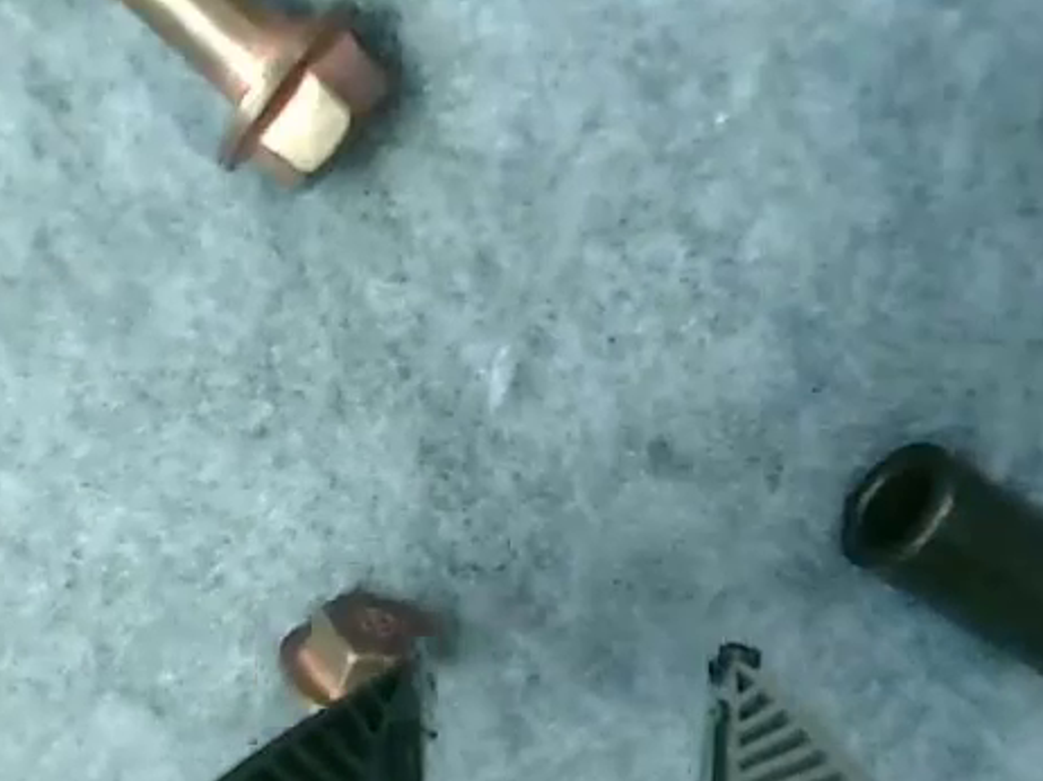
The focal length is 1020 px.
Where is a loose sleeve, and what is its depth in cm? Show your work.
Position in the image: (987, 556)
Opposite edges: (955, 621), (1028, 499)
Size in pixels = √((1028 − 955)² + (621 − 499)²) = 142 px
Actual size ≈ 1.8 cm
Distance from the camera = focal length × actual size / size in pixels = 1020 × 1.8 / 142 = 12.9 cm
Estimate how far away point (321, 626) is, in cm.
13.6
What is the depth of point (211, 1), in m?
0.101
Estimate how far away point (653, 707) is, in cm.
14.7
